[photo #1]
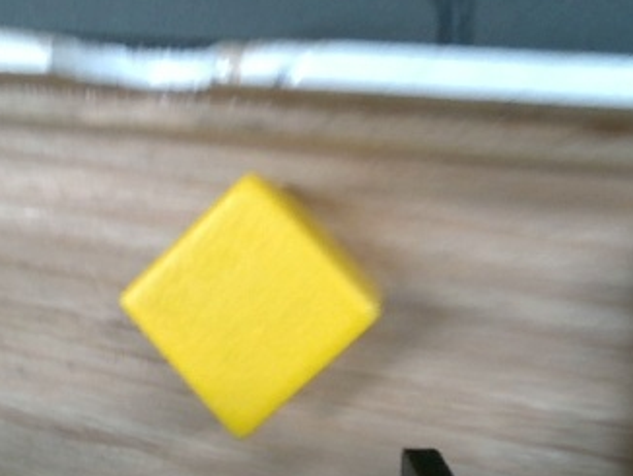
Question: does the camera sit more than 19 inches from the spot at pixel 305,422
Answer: Nope

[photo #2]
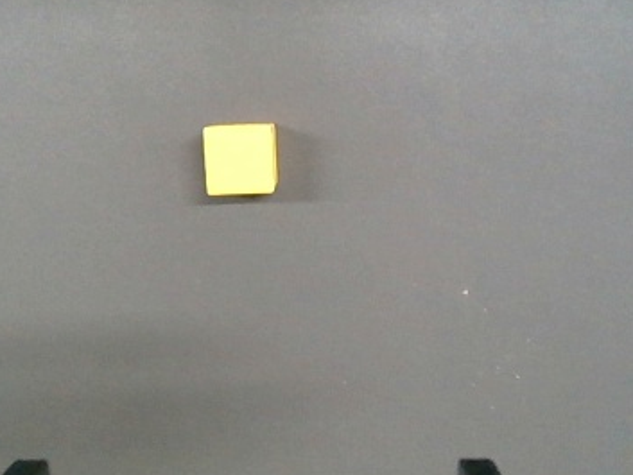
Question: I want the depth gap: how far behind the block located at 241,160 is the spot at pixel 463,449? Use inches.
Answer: 3.8

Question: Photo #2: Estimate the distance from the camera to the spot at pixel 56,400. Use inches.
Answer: 23.2

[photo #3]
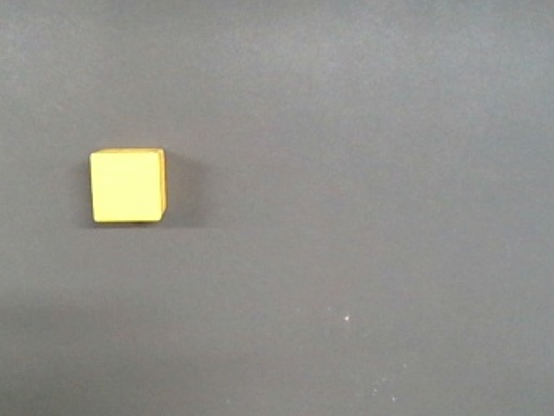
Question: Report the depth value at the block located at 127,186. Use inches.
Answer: 17.9

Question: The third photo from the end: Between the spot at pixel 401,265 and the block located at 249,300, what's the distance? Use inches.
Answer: 2.4

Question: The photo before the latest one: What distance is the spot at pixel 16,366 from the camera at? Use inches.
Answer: 23.0

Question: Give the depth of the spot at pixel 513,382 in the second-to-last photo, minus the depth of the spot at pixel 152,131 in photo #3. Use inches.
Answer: 3.4

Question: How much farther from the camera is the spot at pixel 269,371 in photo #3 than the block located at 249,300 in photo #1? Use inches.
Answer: 13.8

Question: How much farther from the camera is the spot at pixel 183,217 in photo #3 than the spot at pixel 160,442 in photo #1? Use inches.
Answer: 10.8

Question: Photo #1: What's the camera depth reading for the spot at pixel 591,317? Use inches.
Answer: 9.0

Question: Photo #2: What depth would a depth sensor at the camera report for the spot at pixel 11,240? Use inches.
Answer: 22.2

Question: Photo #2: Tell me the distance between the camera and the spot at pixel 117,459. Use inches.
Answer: 23.6

